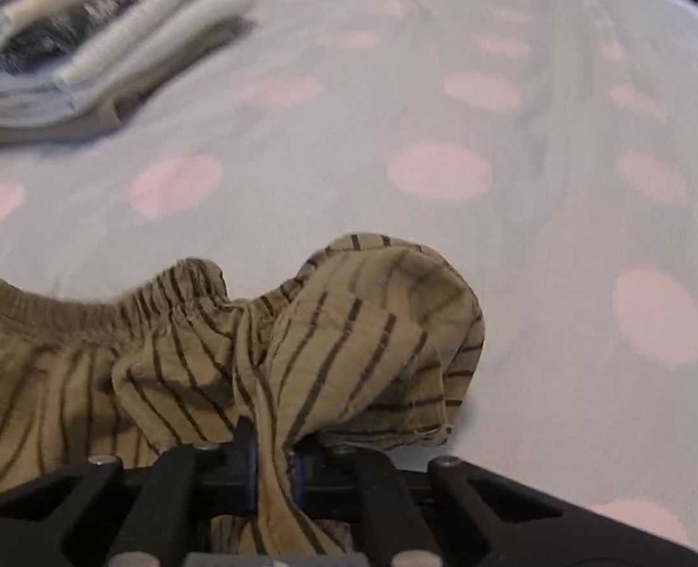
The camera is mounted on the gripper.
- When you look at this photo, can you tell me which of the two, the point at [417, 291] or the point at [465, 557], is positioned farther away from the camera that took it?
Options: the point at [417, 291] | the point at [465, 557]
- the point at [417, 291]
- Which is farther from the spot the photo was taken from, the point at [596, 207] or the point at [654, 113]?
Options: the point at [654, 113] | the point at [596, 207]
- the point at [654, 113]
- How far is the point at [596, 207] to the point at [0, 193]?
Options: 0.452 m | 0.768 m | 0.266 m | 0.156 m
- 0.452 m
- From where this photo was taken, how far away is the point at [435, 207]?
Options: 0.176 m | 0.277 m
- 0.277 m
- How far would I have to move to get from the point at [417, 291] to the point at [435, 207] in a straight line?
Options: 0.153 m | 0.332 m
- 0.153 m
